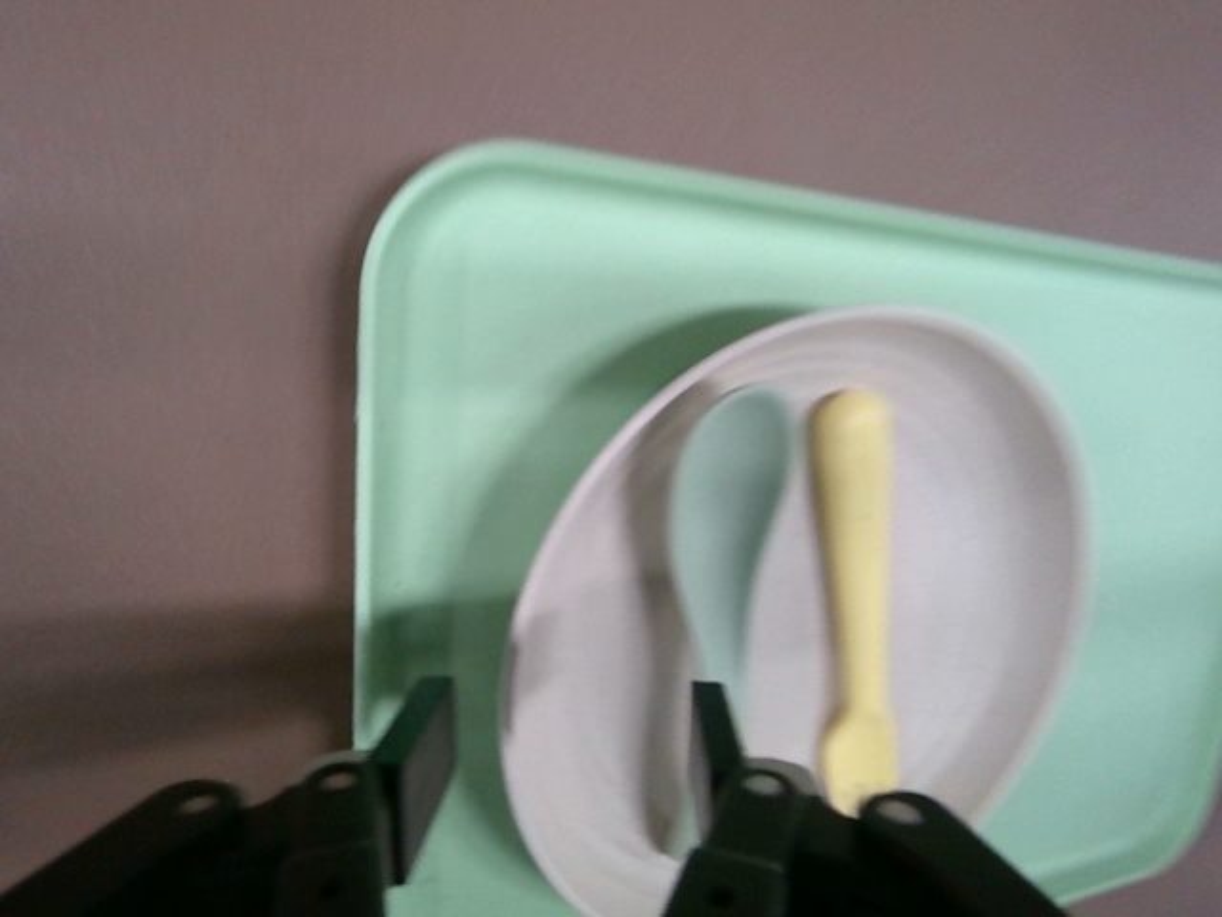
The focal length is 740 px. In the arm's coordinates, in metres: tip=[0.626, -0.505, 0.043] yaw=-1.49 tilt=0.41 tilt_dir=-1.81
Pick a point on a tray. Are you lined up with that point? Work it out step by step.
Tray: at (545, 285)
Where the gripper would land: (536, 691)
Error right in the image ≈ 0.009 m
Error up in the image ≈ 0.101 m
Image right, in the arm's axes = (cos(yaw), sin(yaw)) = (cos(-1.49), sin(-1.49)) = (0.081, -0.997)
Image up, in the arm's axes = (-sin(yaw), cos(yaw)) = (0.997, 0.081)
Move = error right · image right + error up · image up = 0.009 · (0.081, -0.997) + 0.101 · (0.997, 0.081) = (0.101, -0.001) m
Goal = tip + move = (0.626, -0.505) + (0.101, -0.001) = (0.727, -0.506) m
Length of the move = √(0.101² + (-0.001)²) = 0.101 m
Lined up (within 0.02 m)? 0.101 ≥ 0.02, so no
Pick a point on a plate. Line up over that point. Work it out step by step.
Plate: at (990, 564)
Where the gripper would land: (536, 691)
Error right in the image ≈ 0.161 m
Error up in the image ≈ 0.008 m
Image right, in the arm's axes = (cos(yaw), sin(yaw)) = (cos(-1.49), sin(-1.49)) = (0.081, -0.997)
Image up, in the arm's axes = (-sin(yaw), cos(yaw)) = (0.997, 0.081)
Move = error right · image right + error up · image up = 0.161 · (0.081, -0.997) + 0.008 · (0.997, 0.081) = (0.021, -0.160) m
Goal = tip + move = (0.626, -0.505) + (0.021, -0.160) = (0.647, -0.665) m
Length of the move = √(0.021² + (-0.160)²) = 0.161 m
Lined up before moving (within 0.02 m)? 0.161 ≥ 0.02, so no
